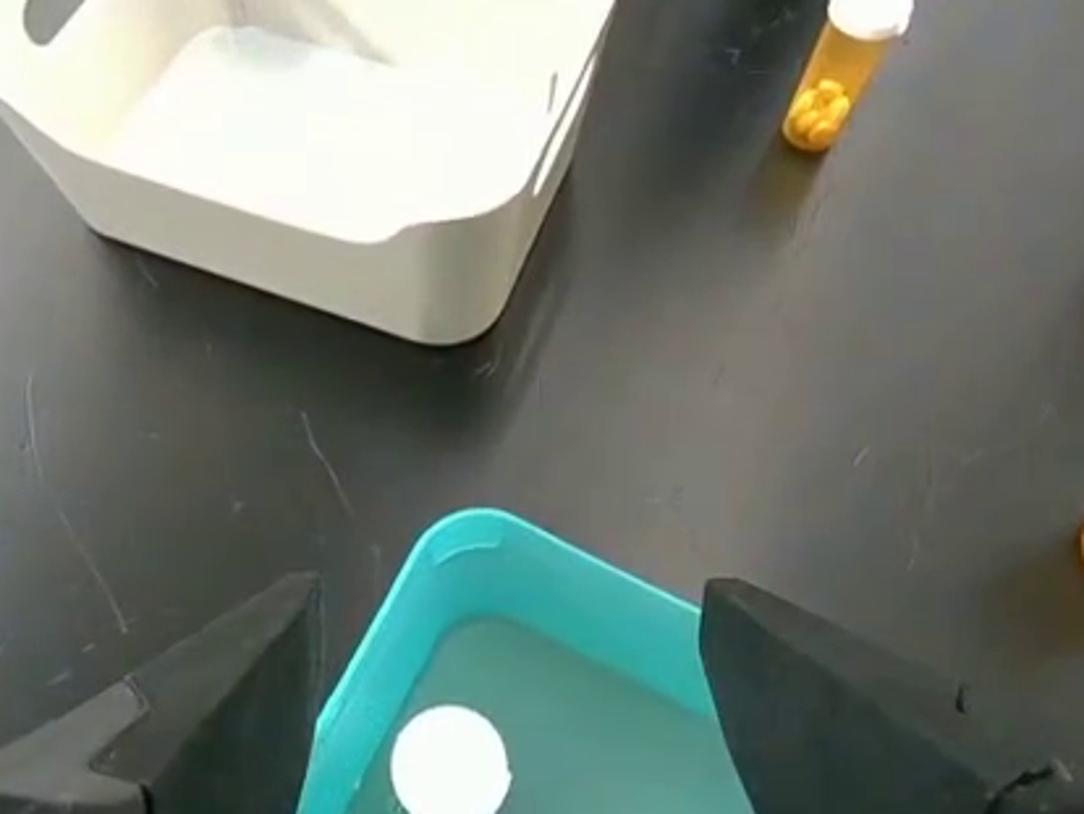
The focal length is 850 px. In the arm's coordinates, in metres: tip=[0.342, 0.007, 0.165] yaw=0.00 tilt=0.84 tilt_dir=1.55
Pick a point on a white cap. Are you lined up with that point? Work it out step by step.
White cap: at (451, 778)
Going straight down, the gripper lands at: (473, 754)
Gap right in the image ≈ -0.006 m
Gap up in the image ≈ -0.006 m
Image right, in the arm's axes = (cos(yaw), sin(yaw)) = (cos(0.00), sin(0.00)) = (1.000, 0.000)
Image up, in the arm's axes = (-sin(yaw), cos(yaw)) = (0.000, 1.000)
Move = gap right × image right + gap up × image up = -0.006 × (1.000, 0.000) + (-0.006) × (0.000, 1.000) = (-0.006, -0.006) m
Goal = tip + move = (0.342, 0.007) + (-0.006, -0.006) = (0.336, 0.001) m
Distance to move = √((-0.006)² + (-0.006)²) = 0.008 m
Lined up (within 0.02 m)? 0.008 < 0.02, so yes
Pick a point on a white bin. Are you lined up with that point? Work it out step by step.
White bin: at (302, 132)
Going straight down, the gripper lands at: (473, 754)
Gap right in the image ≈ -0.064 m
Gap up in the image ≈ 0.254 m
Image right, in the arm's axes = (cos(yaw), sin(yaw)) = (cos(0.00), sin(0.00)) = (1.000, 0.000)
Image up, in the arm's axes = (-sin(yaw), cos(yaw)) = (0.000, 1.000)
Move = gap right × image right + gap up × image up = -0.064 × (1.000, 0.000) + 0.254 × (0.000, 1.000) = (-0.064, 0.254) m
Goal = tip + move = (0.342, 0.007) + (-0.064, 0.254) = (0.278, 0.261) m
Distance to move = √((-0.064)² + 0.254²) = 0.262 m
Lined up (within 0.02 m)? 0.262 ≥ 0.02, so no
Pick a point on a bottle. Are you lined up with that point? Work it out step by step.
Bottle: at (831, 92)
Going straight down, the gripper lands at: (473, 754)
Gap right in the image ≈ 0.143 m
Gap up in the image ≈ 0.242 m
Image right, in the arm's axes = (cos(yaw), sin(yaw)) = (cos(0.00), sin(0.00)) = (1.000, 0.000)
Image up, in the arm's axes = (-sin(yaw), cos(yaw)) = (0.000, 1.000)
Move = gap right × image right + gap up × image up = 0.143 × (1.000, 0.000) + 0.242 × (0.000, 1.000) = (0.143, 0.242) m
Goal = tip + move = (0.342, 0.007) + (0.143, 0.242) = (0.485, 0.249) m
Distance to move = √(0.143² + 0.242²) = 0.281 m
Lined up (within 0.02 m)? 0.281 ≥ 0.02, so no
